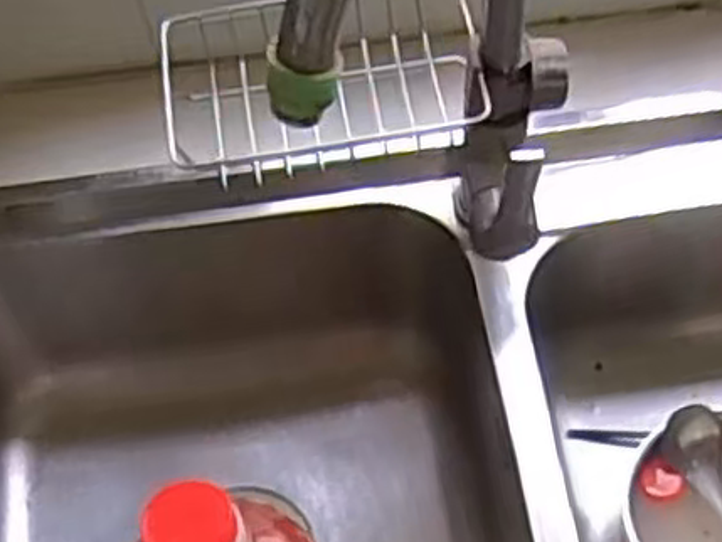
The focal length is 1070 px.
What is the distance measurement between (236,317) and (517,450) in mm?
286

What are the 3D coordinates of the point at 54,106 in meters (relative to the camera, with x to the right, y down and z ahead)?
(-0.214, -0.115, 0.793)

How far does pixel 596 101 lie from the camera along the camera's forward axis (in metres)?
0.864

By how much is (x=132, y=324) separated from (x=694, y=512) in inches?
17.44

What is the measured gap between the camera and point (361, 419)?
85.6 centimetres

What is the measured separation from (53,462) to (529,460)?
389mm

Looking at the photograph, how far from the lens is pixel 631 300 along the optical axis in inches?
33.13

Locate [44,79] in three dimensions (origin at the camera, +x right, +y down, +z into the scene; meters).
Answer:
(-0.218, -0.131, 0.781)

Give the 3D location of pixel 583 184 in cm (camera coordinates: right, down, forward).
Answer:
(17.1, -6.6, 81.5)

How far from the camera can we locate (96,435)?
0.846 m

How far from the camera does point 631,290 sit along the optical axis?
33.04 inches

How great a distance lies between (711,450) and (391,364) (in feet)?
0.833

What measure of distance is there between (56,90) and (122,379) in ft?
0.724

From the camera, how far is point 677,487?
745 mm

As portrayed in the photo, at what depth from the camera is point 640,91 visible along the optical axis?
2.802ft

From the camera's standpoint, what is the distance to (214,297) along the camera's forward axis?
2.777 ft

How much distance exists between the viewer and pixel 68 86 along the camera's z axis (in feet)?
2.586
